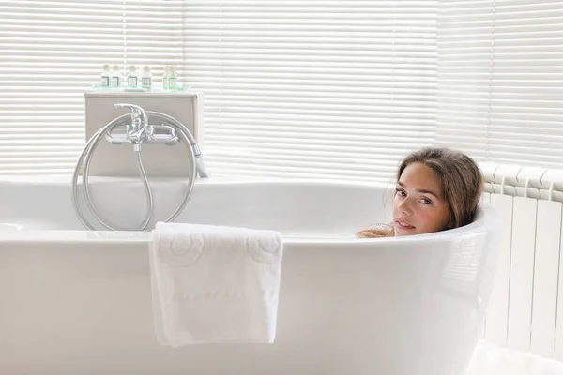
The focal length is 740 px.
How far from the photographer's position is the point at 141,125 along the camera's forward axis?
2.69m

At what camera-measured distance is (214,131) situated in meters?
3.50

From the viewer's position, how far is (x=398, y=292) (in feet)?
6.00

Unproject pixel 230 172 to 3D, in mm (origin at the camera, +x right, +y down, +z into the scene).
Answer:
(-243, -69, 3516)

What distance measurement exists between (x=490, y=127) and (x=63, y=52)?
1924mm

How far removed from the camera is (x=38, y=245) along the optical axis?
1.78 meters

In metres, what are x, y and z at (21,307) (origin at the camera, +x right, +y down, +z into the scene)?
(-0.64, 0.30, 1.82)

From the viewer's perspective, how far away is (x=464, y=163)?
84.4 inches

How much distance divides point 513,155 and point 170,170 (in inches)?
52.2

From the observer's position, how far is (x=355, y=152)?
130 inches

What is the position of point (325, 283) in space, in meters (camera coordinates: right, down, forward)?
(0.11, 0.24, 1.81)

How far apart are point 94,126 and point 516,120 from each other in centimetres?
163

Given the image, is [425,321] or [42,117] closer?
[425,321]

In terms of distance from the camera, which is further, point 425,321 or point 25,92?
point 25,92

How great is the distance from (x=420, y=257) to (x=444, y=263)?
0.23 feet

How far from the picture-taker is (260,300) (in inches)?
68.4

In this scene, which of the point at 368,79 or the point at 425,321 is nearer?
the point at 425,321

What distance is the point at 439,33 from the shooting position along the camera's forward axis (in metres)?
3.10

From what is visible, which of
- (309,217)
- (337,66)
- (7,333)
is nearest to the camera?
(7,333)

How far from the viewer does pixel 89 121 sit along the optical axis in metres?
2.89

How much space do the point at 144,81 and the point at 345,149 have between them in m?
0.96

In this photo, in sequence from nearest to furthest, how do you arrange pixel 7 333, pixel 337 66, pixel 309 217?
pixel 7 333, pixel 309 217, pixel 337 66

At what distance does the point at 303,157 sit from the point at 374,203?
74 centimetres
